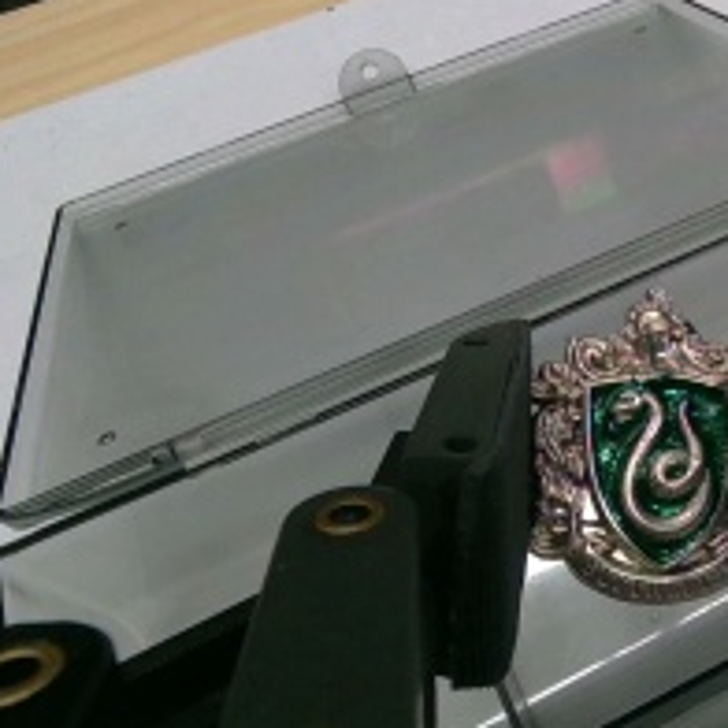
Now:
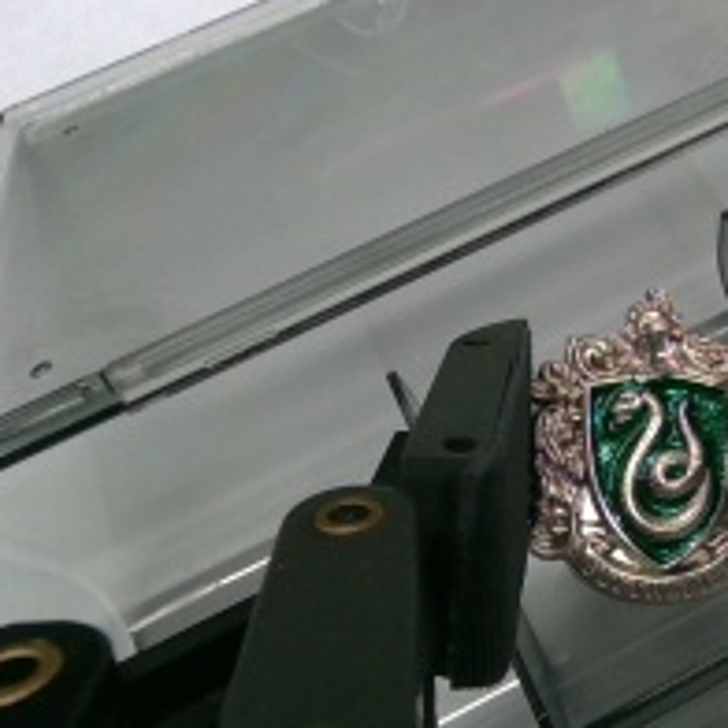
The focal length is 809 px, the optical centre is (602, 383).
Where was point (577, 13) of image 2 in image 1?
[569, 139]
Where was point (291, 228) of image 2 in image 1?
[315, 318]
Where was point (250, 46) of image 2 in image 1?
[283, 156]
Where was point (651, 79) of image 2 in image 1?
[630, 200]
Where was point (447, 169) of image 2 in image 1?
[453, 271]
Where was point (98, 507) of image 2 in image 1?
[149, 557]
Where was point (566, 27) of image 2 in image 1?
[559, 152]
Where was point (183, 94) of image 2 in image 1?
[222, 196]
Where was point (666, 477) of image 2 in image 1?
moved
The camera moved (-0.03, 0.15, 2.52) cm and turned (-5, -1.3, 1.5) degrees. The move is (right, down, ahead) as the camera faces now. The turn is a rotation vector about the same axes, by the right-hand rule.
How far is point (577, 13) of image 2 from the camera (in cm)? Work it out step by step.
Match in image 1: (569, 139)
Lens distortion: small
Without the rotation = (569, 139) rotated by (5, 1.3, -1.5) degrees = (579, 61)
Parallax in y = 61 - 13 = 48 px
Pixels from centre = 61 - 383 = -322 px
Depth = (focal length * move down - pixels from centre * move ahead) / parallax = (809 * 0.15 - (-322) * 2.52) / 48 = (121.35 - (-811.44)) / 48 = 932.79 / 48 = 19.4 cm
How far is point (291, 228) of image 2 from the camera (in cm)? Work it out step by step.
Match in image 1: (315, 318)
Lens distortion: small
Without the rotation = (315, 318) rotated by (5, 1.3, -1.5) degrees = (330, 254)
Parallax in x = 330 - 291 = 39 px
Pixels from centre = 330 - 602 = -272 px
Depth = (focal length * move right - pixels from centre * move ahead) / parallax = (809 * (-0.03) - (-272) * 2.52) / 39 = (-24.27 - (-685.44)) / 39 = 661.17 / 39 = 17.0 cm
